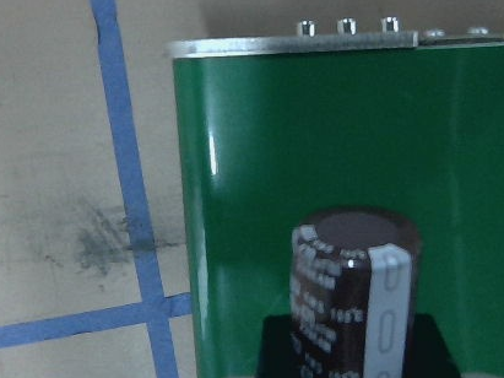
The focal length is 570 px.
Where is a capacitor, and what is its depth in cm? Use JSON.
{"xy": [355, 264], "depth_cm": 12.7}
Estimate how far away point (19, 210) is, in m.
0.248
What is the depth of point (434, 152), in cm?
19.6
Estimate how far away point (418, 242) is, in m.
0.137
